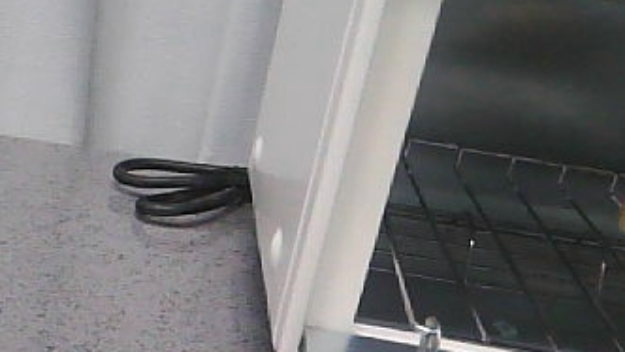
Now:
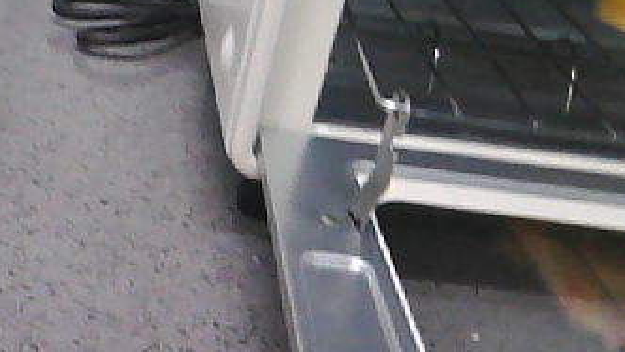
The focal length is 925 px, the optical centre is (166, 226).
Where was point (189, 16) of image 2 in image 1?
[240, 184]
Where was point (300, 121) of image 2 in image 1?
[342, 320]
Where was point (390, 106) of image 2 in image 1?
[422, 330]
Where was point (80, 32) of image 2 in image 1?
[138, 199]
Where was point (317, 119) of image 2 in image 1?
[358, 318]
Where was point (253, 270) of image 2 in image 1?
out of view
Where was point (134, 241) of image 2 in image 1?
out of view
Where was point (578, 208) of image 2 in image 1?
out of view
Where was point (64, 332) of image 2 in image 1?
out of view
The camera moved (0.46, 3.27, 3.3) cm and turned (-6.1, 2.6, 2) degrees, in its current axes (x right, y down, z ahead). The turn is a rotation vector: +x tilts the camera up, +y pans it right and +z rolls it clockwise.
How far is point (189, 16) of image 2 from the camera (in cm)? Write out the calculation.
In image 1: (240, 184)
Lens distortion: small
Corrected for the turn = (240, 184) rotated by (6.1, -2.6, -2) degrees = (195, 83)
Parallax in y = 83 − 16 = 67 px
Pixels from centre = 83 − 226 = -143 px
Depth = (focal length × move down − pixels from centre × move ahead) / parallax = (925 × 3.27 − (-143) × 3.3) / 67 = (3024.75 − (-471.9)) / 67 = 3496.65 / 67 = 52.2 cm
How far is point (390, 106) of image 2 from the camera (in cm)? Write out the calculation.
In image 1: (422, 330)
Lens distortion: small
Corrected for the turn = (422, 330) rotated by (6.1, -2.6, -2) degrees = (378, 222)
Parallax in y = 222 − 106 = 116 px
Pixels from centre = 222 − 226 = -4 px
Depth = (focal length × move down − pixels from centre × move ahead) / parallax = (925 × 3.27 − (-4) × 3.3) / 116 = (3024.75 − (-13.2)) / 116 = 3037.95 / 116 = 26.2 cm
